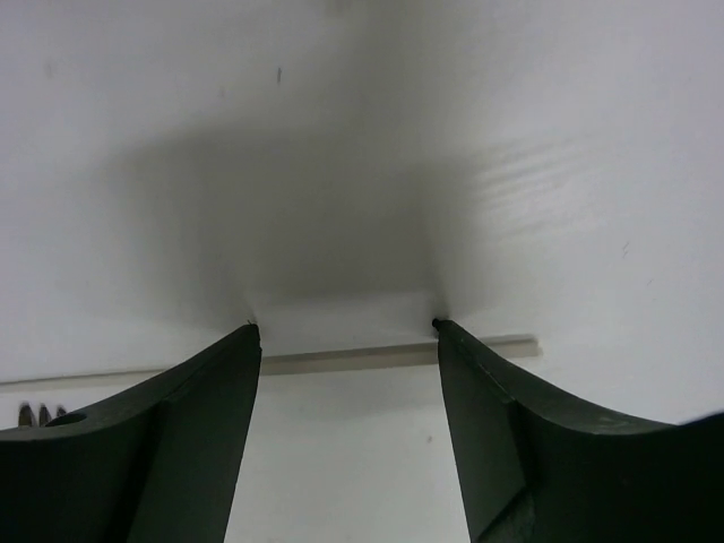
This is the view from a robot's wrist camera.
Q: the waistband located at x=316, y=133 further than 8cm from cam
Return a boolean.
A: I'd need a view that shows the waistband, and this one doesn't.
Q: How far back from the lens is the pale chopstick located at x=385, y=358? Answer in a sentence.
A: The photo places the pale chopstick located at x=385, y=358 at a depth of 16.0cm.
Q: Is it the case that the spot at x=43, y=348 is closer to the camera than the table located at x=339, y=487? Return a boolean.
A: true
Q: Which of the spot at x=191, y=76 or the spot at x=144, y=231 is the shorter distance from the camera? Answer in a sentence.
A: The nearer to the camera, of the spot at x=191, y=76 and the spot at x=144, y=231, is the spot at x=191, y=76.
